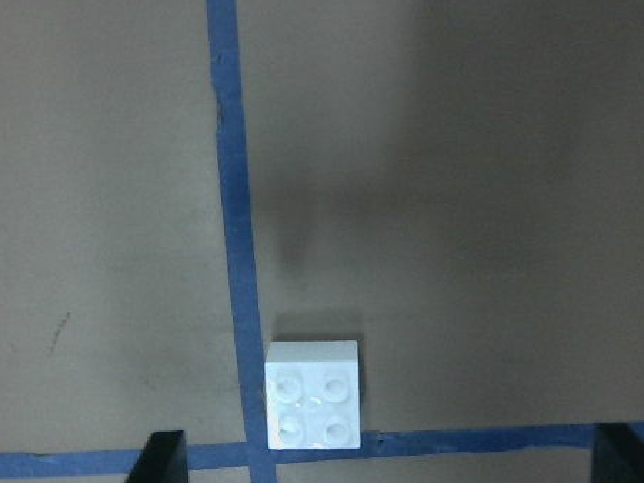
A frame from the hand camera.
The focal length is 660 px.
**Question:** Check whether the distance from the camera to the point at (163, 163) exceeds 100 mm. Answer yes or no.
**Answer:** Yes

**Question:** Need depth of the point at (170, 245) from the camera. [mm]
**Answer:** Relative to the camera, the point at (170, 245) sits at a depth of 239 mm.

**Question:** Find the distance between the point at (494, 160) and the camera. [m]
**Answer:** The z-distance from the camera to the point at (494, 160) is 0.228 m.

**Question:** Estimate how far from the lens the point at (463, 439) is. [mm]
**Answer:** The point at (463, 439) lies at roughly 251 mm from the camera.

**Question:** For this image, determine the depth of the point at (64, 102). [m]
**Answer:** Along the camera's viewing axis, the point at (64, 102) is 0.229 m out.

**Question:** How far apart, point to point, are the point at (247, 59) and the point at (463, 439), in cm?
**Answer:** The actual distance between the point at (247, 59) and the point at (463, 439) is close to 15.9 cm.

